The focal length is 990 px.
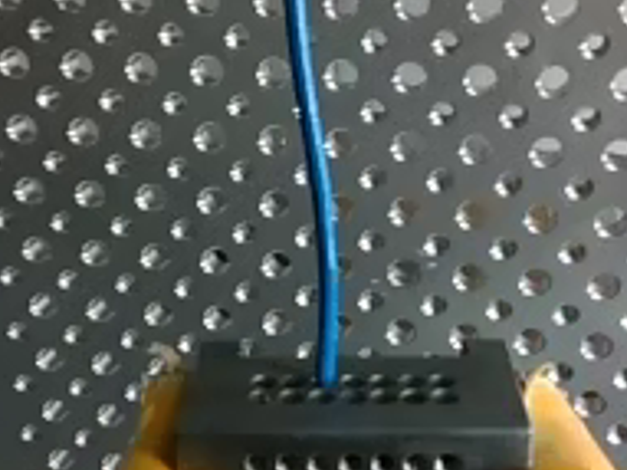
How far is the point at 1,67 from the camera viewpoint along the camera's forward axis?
306 mm

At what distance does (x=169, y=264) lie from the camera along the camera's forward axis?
318 mm

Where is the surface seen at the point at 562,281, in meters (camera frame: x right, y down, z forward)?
(0.075, 0.014, 0.296)

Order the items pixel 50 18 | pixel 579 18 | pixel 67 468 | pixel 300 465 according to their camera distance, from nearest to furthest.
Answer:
1. pixel 300 465
2. pixel 579 18
3. pixel 50 18
4. pixel 67 468

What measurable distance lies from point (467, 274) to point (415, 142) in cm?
4.5

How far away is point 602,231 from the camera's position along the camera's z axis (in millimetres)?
290

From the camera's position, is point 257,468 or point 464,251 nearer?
point 257,468

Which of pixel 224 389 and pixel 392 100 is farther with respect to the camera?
pixel 392 100

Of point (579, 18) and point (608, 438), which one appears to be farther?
point (608, 438)

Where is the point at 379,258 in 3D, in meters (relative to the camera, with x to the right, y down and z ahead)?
(0.020, 0.007, 0.304)

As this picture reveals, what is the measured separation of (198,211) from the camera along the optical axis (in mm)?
310

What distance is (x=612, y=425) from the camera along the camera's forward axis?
1.014ft

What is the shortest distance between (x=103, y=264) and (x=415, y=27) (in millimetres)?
126

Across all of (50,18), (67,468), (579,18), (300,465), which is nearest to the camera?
(300,465)

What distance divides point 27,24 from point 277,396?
0.695 ft

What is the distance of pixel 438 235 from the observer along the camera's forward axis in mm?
298

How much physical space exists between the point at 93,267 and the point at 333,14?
0.114m

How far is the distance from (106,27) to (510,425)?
22.0cm

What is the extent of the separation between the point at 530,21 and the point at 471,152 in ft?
0.133

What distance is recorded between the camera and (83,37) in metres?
0.298

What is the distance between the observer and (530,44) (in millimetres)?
277

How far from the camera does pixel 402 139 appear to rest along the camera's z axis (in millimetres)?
292

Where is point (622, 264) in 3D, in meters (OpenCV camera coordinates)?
(0.091, 0.009, 0.291)
